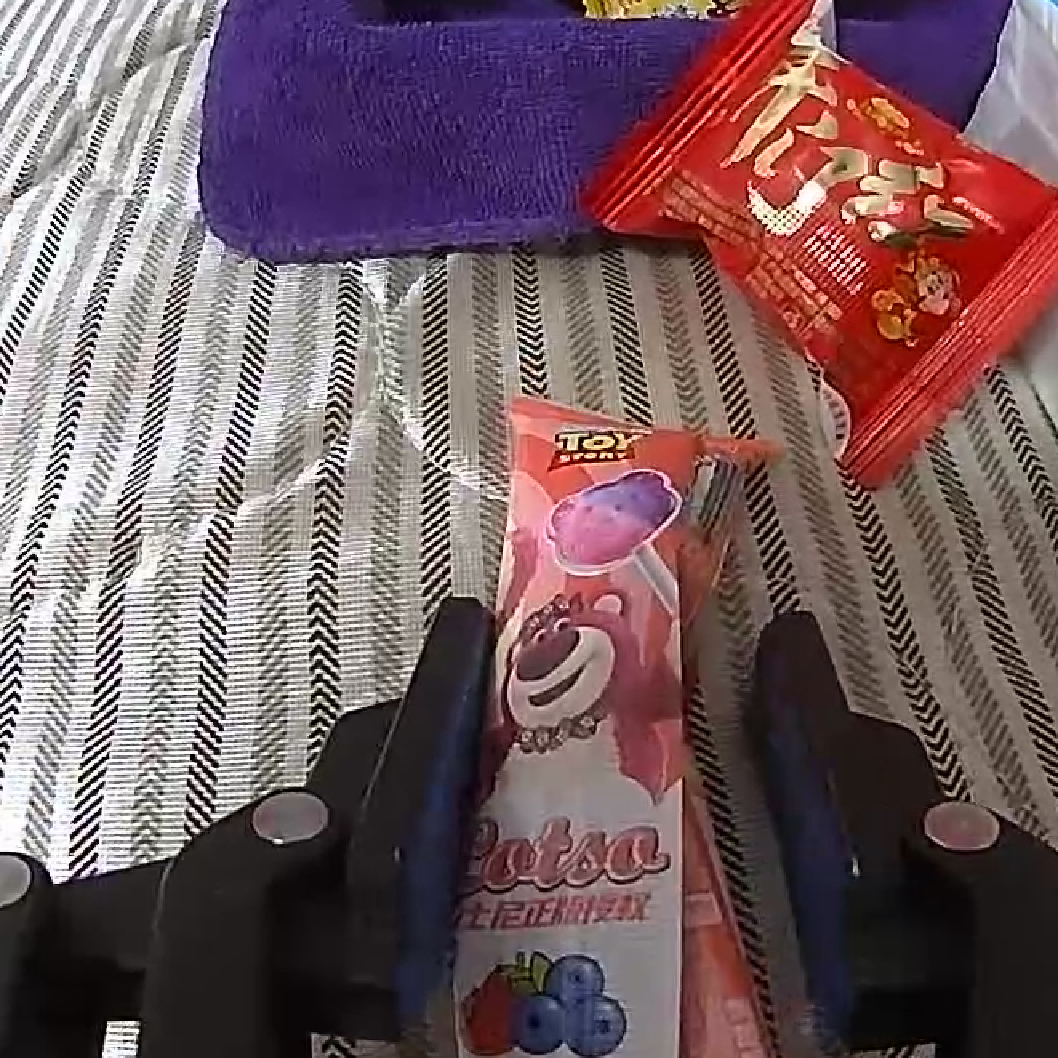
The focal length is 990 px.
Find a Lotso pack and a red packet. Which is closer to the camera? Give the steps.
Lotso pack: at (577, 900), depth ~ 8.8 cm
Red packet: at (849, 228), depth ~ 14.1 cm
Compare the depths: 8.8 < 14.1
Closer: Lotso pack
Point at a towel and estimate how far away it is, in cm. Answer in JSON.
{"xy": [368, 100], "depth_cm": 15.5}
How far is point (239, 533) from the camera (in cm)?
13.4
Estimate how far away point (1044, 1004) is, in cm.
5.5
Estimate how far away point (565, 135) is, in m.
0.159
